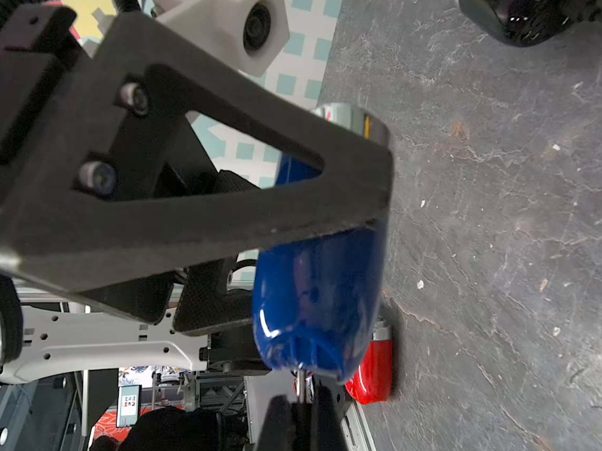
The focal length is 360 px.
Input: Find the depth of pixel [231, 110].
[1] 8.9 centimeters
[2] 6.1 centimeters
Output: [1] 8.9 centimeters
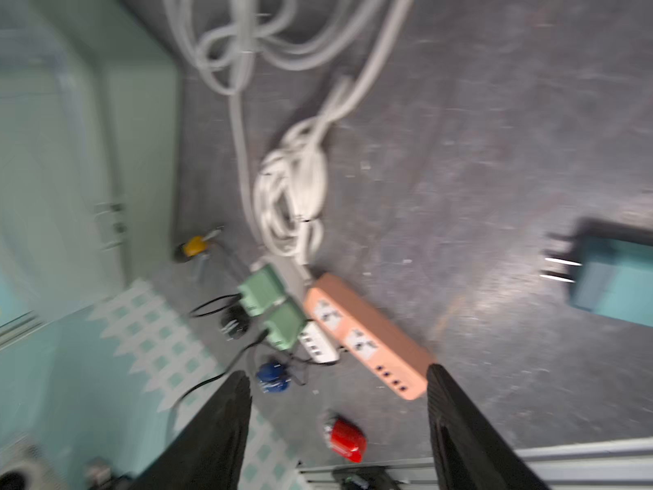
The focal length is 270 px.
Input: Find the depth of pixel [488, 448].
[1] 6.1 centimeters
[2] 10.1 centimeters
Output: [1] 6.1 centimeters
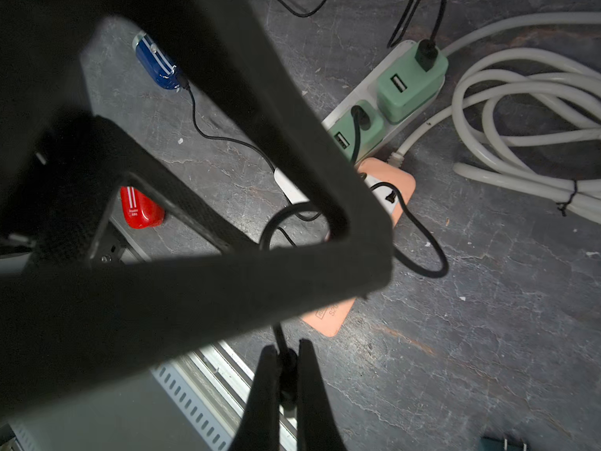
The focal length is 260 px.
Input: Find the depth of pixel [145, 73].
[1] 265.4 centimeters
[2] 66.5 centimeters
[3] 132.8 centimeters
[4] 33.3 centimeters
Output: [4] 33.3 centimeters
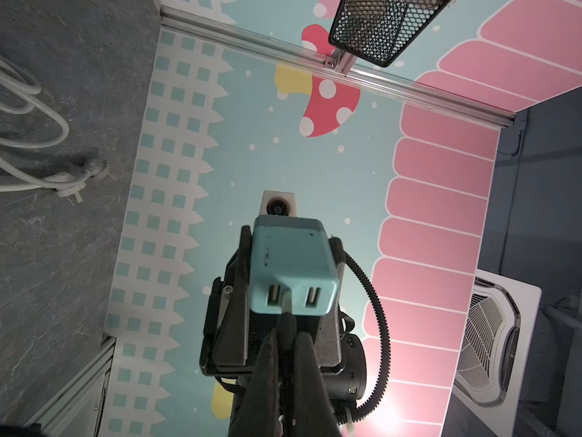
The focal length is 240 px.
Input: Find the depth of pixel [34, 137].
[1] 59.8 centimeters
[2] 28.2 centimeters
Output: [2] 28.2 centimeters
